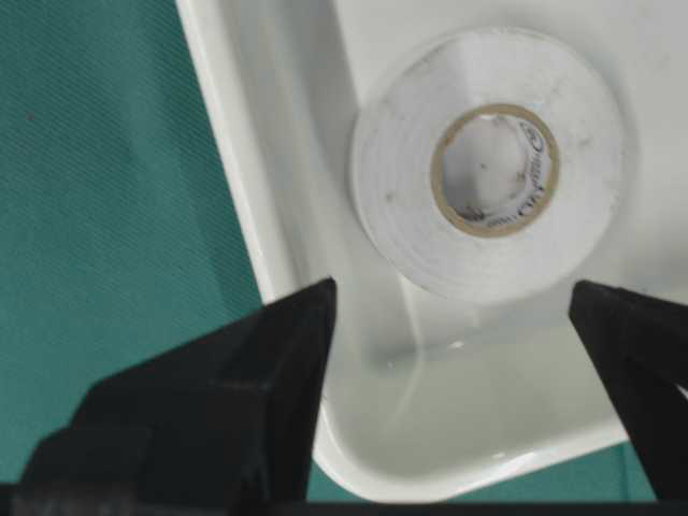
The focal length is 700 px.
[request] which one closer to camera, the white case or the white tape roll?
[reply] The white case
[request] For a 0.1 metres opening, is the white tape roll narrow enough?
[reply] Yes
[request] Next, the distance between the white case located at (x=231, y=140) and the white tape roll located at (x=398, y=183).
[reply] 0.051 metres
